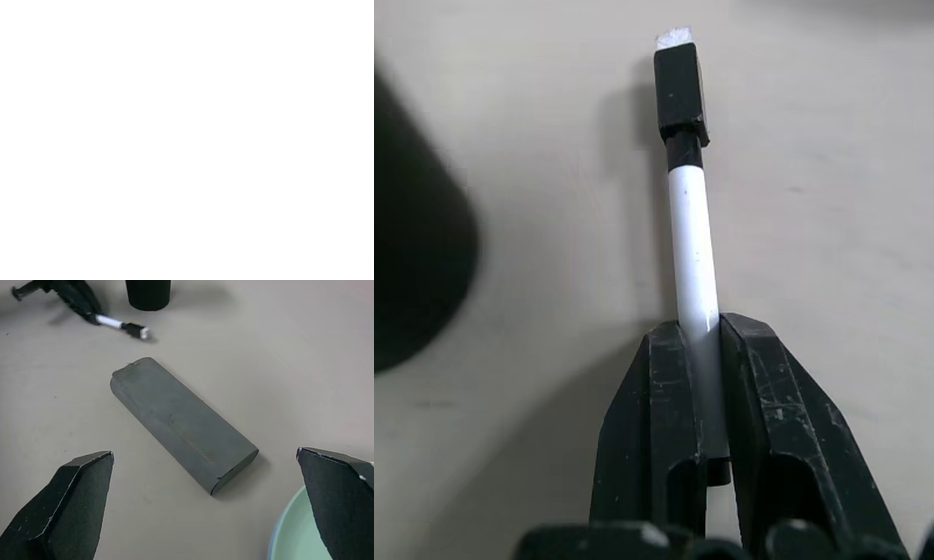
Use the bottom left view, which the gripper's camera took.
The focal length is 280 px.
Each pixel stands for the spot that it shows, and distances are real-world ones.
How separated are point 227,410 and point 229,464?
0.08 m

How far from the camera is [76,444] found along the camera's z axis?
246 mm

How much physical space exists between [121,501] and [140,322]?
23.5 cm

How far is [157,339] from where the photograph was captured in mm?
339

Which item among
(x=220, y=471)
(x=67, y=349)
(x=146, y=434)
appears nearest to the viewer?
(x=220, y=471)

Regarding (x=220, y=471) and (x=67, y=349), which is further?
(x=67, y=349)

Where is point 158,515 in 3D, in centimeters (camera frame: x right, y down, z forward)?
(-2.2, 7.4, 21.3)

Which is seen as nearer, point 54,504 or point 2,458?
point 54,504

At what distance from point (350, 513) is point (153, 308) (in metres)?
0.35

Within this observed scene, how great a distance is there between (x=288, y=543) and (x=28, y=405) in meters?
0.26

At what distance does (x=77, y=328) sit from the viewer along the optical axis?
345 mm

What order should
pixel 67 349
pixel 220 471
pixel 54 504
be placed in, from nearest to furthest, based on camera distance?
pixel 54 504
pixel 220 471
pixel 67 349

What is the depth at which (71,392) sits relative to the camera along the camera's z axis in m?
0.28

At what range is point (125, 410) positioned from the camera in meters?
0.28

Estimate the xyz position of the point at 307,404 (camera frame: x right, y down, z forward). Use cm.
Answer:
(12.3, -1.5, 29.1)

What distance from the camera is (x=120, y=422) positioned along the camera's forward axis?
10.44 inches

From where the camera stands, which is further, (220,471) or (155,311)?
(155,311)

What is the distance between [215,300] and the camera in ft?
1.30

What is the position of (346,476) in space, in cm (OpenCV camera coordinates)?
(4.4, 1.6, 7.9)

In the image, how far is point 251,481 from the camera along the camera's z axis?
236 mm

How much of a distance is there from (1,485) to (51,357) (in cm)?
15.7

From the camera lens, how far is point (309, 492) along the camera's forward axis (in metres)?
0.10

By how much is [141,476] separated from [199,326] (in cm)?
21.6
